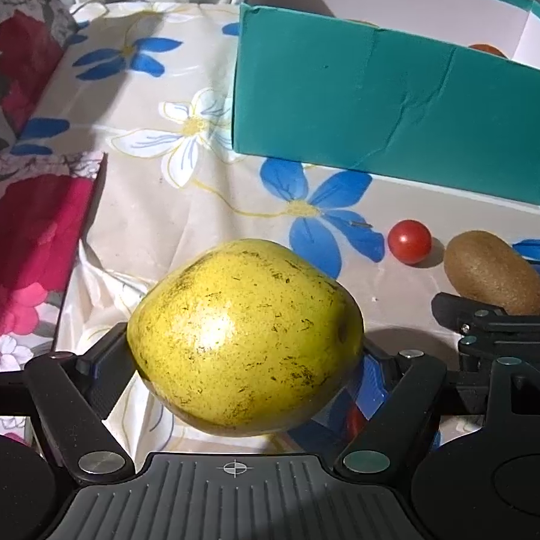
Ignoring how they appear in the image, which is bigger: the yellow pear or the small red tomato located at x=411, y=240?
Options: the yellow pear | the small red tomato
the yellow pear

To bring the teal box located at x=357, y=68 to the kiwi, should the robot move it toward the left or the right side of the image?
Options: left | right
right

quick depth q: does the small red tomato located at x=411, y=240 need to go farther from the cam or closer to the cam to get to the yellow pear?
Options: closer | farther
closer

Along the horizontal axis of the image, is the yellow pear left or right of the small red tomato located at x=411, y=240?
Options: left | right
left

